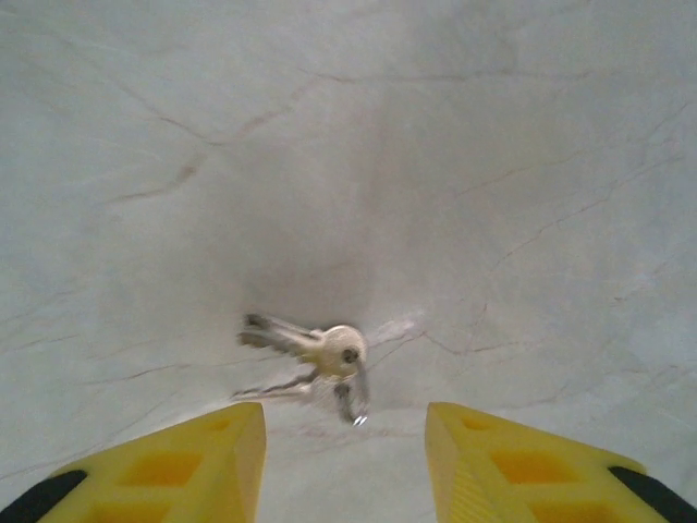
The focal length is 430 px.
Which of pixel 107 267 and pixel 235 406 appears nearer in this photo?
pixel 235 406

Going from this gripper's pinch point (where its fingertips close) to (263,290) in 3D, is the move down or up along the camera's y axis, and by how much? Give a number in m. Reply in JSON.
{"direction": "up", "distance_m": 0.027}

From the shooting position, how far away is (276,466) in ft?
0.465

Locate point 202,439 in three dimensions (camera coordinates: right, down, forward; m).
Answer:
(-0.024, 0.030, 0.073)

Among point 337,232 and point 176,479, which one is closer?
point 176,479

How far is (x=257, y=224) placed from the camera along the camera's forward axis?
125 mm

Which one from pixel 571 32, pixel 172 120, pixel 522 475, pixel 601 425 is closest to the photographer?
pixel 522 475

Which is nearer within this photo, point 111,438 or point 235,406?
point 235,406

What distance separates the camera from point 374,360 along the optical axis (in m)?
0.142

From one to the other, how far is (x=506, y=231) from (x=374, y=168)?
2.02 inches

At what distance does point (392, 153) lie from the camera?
0.130 meters

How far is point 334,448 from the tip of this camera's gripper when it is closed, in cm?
6.0

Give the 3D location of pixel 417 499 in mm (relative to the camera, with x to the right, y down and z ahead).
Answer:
(28, 88, 157)

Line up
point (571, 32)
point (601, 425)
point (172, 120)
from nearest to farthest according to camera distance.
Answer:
point (172, 120)
point (571, 32)
point (601, 425)

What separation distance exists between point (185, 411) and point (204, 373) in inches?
0.53

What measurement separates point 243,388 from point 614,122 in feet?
0.500

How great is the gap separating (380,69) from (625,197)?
0.329ft

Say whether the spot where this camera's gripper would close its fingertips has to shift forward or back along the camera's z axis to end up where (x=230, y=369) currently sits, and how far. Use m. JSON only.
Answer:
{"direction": "forward", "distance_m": 0.039}

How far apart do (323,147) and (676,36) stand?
0.128 metres

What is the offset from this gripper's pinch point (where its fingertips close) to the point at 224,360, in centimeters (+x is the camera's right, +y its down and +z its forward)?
(-3.7, -0.5, 3.8)

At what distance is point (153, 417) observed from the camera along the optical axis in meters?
0.129

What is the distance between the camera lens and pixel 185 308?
0.125 metres

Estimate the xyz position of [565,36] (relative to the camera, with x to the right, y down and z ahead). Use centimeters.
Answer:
(7.1, -7.2, 13.5)

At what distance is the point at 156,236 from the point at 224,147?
3.2 cm

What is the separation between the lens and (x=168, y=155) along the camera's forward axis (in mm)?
116

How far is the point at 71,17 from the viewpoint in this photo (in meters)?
0.105

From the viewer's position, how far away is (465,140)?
0.134 meters
